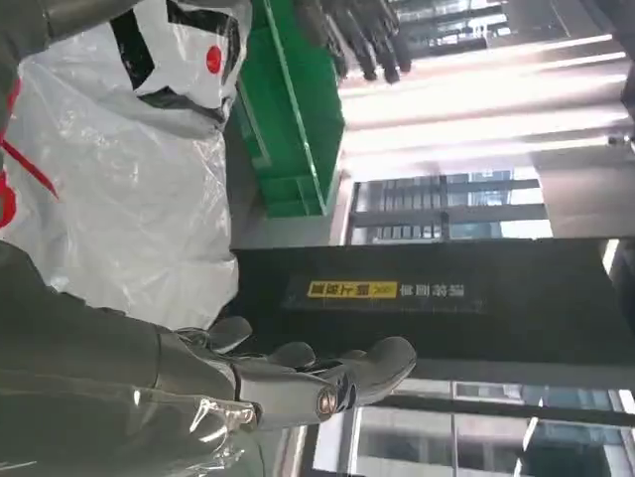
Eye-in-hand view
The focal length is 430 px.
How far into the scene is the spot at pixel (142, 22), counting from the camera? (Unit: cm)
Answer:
24.2 centimeters.
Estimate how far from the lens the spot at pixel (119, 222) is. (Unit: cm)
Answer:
27.0 centimeters.
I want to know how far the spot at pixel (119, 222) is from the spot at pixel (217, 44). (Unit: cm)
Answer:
14.2 centimeters.
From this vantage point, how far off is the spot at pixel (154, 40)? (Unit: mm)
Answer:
254 millimeters.
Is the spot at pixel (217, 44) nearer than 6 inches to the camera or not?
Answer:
No.
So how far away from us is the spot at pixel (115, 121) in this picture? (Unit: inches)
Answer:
10.3 inches.
